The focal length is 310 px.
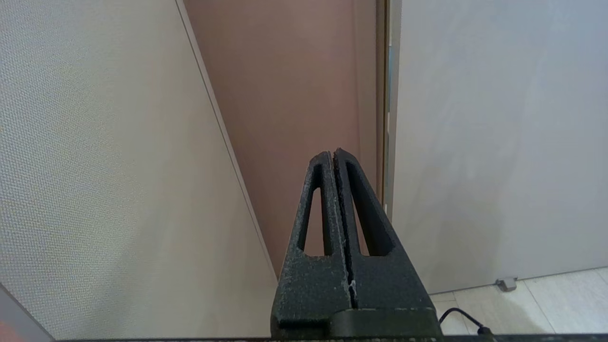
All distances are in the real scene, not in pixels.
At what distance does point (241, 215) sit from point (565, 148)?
0.62 m

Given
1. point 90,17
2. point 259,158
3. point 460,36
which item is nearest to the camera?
point 90,17

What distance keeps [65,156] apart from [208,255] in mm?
243

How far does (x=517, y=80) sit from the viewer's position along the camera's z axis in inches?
19.15

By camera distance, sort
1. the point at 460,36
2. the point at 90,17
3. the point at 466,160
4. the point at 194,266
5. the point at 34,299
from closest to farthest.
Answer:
the point at 34,299 < the point at 90,17 < the point at 194,266 < the point at 460,36 < the point at 466,160

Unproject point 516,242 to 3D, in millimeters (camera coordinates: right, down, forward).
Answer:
(495, 157, 715)

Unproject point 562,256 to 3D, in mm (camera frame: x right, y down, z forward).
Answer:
(634, 200, 750)

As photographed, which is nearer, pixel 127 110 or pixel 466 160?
pixel 127 110

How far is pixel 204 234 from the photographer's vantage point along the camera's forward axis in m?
0.41

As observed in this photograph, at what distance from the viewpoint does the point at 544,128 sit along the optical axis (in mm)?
537

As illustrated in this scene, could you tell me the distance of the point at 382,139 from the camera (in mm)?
567

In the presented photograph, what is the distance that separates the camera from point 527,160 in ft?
1.90

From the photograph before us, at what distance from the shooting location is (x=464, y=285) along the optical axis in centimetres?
81.7

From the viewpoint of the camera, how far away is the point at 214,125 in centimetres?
50.2

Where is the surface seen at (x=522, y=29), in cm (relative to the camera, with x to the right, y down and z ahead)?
(31.6, -21.2, 44.2)

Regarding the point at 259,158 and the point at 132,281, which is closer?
the point at 132,281

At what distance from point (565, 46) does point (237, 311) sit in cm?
65.0

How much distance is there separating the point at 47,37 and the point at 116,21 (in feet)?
0.29

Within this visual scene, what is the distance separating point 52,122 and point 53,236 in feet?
0.25

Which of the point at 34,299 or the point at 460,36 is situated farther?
the point at 460,36

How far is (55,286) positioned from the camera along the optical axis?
19.0 centimetres

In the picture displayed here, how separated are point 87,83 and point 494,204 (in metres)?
0.71

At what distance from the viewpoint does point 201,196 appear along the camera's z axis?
416 millimetres
